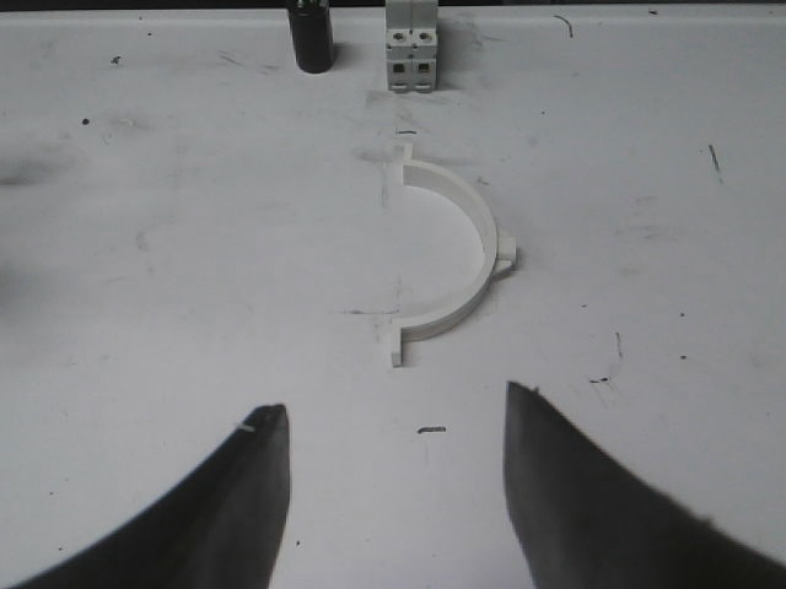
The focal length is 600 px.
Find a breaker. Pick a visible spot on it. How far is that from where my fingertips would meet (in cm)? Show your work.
Where the fingertips would meet: pixel (404, 446), depth ~ 11.7 cm
Breaker: pixel (412, 50), depth ~ 41.9 cm
Forward = object depth - fingertip depth = 41.9 - 11.7 = 30.2 cm
Right of the fingertips ~ 1.3 cm
Down from the fingertips ~ -19.0 cm
Distance = sqrt(forward**2 + right**2 + down**2) = sqrt(30.2**2 + 1.3**2 + (-19.0)**2) = 35.7 cm
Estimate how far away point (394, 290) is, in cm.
37.1
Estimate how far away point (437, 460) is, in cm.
31.9
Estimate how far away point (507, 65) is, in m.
0.46
